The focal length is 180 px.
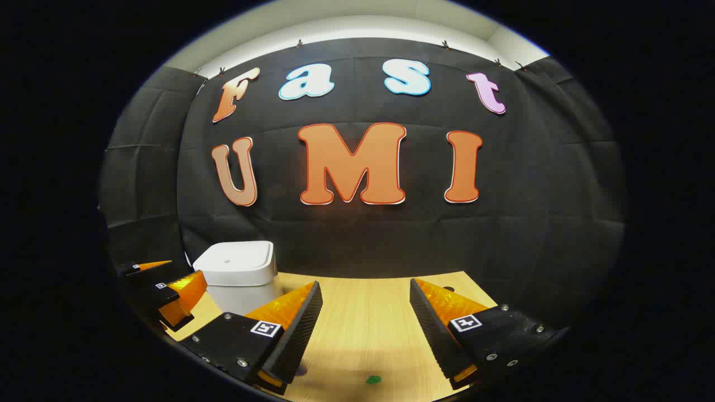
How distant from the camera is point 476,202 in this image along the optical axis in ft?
2.059

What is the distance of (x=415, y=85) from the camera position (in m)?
0.520

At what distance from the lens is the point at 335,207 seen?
2.096 ft

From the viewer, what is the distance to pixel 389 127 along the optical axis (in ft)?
1.849

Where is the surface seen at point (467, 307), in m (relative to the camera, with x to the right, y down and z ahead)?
(0.068, 0.071, 0.079)

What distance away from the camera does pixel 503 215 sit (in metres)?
0.630

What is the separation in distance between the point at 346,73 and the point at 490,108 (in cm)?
63.9

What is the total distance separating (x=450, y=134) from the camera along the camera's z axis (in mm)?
560

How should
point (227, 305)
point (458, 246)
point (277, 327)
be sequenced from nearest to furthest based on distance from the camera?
point (277, 327), point (227, 305), point (458, 246)

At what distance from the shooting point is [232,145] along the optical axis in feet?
1.777

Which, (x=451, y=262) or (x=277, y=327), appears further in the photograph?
(x=451, y=262)

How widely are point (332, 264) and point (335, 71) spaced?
891 mm

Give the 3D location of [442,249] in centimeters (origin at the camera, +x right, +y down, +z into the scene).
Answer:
(35.9, 20.6, 68.5)

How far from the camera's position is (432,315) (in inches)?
3.21

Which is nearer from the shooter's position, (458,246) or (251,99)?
(251,99)

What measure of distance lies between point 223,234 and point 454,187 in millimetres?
991

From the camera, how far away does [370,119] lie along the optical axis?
1.842 feet

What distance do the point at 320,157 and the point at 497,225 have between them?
0.824m

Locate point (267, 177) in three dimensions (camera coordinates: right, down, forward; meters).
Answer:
(-0.328, -0.122, 0.598)

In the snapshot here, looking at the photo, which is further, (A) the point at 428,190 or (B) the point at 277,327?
(A) the point at 428,190

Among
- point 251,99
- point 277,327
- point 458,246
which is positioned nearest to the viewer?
point 277,327

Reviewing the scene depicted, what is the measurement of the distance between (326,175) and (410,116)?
0.388m

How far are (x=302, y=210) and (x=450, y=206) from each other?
56.0 centimetres
